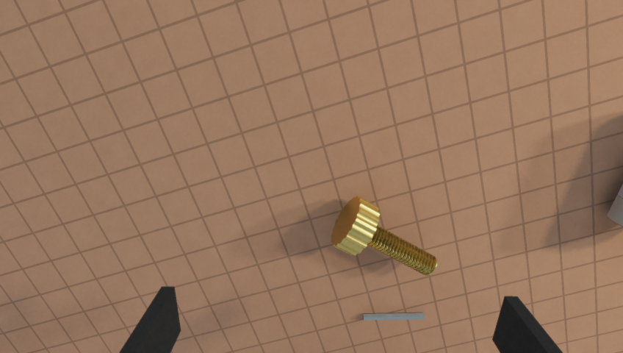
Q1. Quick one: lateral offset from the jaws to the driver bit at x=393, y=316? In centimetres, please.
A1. right by 4.1

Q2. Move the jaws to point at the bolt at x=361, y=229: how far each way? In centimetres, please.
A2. right by 1.5 and up by 0.1

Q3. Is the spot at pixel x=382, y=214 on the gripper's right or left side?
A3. right

